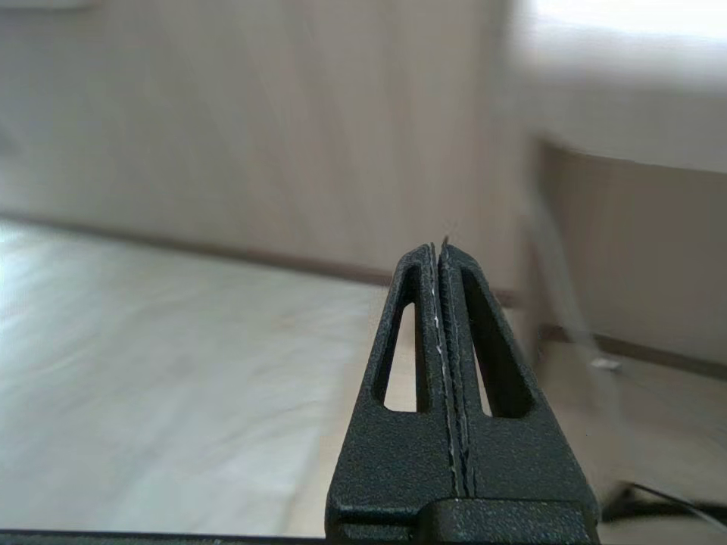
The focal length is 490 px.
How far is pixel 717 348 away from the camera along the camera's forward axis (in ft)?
2.517

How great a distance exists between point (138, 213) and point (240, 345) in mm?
447

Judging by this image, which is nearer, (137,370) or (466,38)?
(466,38)

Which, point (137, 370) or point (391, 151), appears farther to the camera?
point (137, 370)

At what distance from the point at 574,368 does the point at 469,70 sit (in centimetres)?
56.7

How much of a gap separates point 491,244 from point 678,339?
35.9 cm

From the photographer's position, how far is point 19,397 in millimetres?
1056

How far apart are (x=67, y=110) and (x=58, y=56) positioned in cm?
13.2

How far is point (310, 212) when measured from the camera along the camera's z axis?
0.948m

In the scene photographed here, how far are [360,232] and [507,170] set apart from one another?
33.0cm

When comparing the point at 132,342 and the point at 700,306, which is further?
the point at 132,342

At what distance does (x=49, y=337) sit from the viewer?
1.147 metres

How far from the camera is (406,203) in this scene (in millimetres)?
829

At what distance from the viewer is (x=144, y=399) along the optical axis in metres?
0.990

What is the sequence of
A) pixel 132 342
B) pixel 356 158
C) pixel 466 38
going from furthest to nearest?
1. pixel 132 342
2. pixel 356 158
3. pixel 466 38

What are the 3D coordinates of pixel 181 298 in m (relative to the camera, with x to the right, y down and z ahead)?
(-0.410, 0.059, 1.135)

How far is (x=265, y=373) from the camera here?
3.173ft

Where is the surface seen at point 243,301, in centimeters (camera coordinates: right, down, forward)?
(-25.9, 6.3, 108.9)

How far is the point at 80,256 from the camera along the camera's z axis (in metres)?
1.302

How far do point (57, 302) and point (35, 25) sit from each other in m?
0.636

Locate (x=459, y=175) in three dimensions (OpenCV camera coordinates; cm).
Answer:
(14.7, -14.8, 73.7)

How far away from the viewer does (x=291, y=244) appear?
1.061m

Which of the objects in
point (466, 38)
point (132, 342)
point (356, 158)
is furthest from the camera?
point (132, 342)
